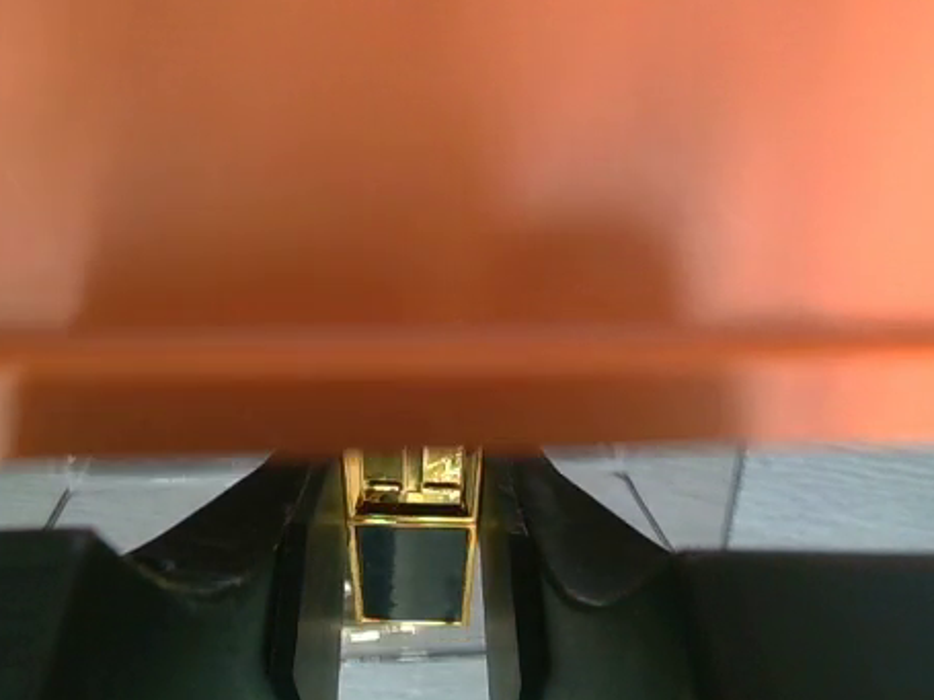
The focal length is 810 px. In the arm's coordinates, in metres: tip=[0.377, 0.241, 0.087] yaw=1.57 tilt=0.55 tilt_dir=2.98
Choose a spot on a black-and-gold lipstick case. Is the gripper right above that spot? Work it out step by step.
Black-and-gold lipstick case: at (413, 569)
Where the gripper would land: (417, 422)
Offset right in the image: about -0.003 m
Offset up in the image: about -0.017 m
Image right, in the arm's axes = (cos(yaw), sin(yaw)) = (cos(1.57), sin(1.57)) = (0.001, 1.000)
Image up, in the arm's axes = (-sin(yaw), cos(yaw)) = (-1.000, 0.001)
Move = offset right * image right + offset up * image up = -0.003 * (0.001, 1.000) + (-0.017) * (-1.000, 0.001) = (0.017, -0.003) m
New position = tip + move = (0.377, 0.241) + (0.017, -0.003) = (0.394, 0.238) m
Distance to move = sqrt(0.017^2 + (-0.003)^2) = 0.017 m
Lined up (within 0.02 m)? 0.017 < 0.02, so yes
